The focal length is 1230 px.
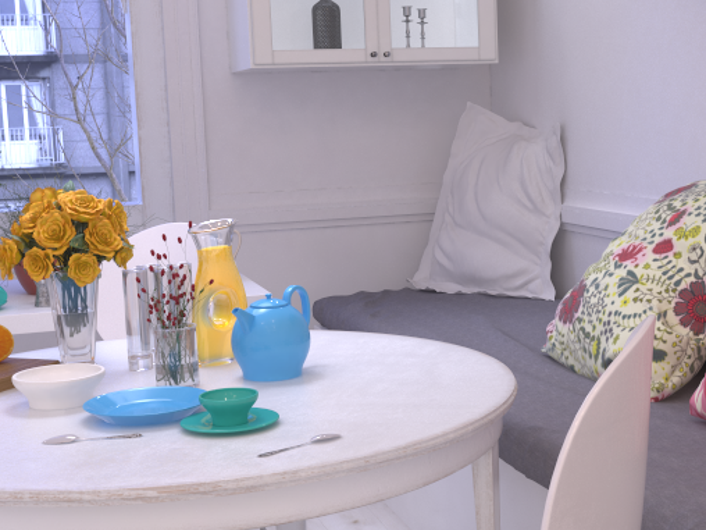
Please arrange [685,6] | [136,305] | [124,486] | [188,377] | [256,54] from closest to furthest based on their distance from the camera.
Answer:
[124,486], [188,377], [136,305], [685,6], [256,54]

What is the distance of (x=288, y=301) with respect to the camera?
87.6 inches

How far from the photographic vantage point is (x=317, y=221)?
4340 millimetres

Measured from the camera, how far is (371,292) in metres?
4.18

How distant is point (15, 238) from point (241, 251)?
2.06 m

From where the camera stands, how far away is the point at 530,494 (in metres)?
2.40

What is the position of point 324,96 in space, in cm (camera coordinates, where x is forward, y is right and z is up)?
(431, -10, 59)

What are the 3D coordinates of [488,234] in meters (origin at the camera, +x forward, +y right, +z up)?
(4.03, 0.45, 0.10)

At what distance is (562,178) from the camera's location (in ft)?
12.9

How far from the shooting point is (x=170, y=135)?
4207mm

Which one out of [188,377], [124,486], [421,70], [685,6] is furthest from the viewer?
[421,70]

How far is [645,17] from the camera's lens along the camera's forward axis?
3.32 metres

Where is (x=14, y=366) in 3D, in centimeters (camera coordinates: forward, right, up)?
(228, -61, -18)

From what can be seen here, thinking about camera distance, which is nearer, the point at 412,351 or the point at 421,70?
the point at 412,351

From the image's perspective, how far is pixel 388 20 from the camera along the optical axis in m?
3.93

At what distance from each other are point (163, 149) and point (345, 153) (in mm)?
625

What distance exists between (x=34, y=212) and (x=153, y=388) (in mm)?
451

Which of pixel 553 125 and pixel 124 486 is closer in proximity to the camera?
pixel 124 486

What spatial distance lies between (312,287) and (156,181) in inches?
25.5

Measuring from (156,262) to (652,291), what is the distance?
1186 mm

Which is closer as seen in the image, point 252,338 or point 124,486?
point 124,486

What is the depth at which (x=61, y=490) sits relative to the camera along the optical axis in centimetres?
158

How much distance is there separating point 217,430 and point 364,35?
7.70 ft
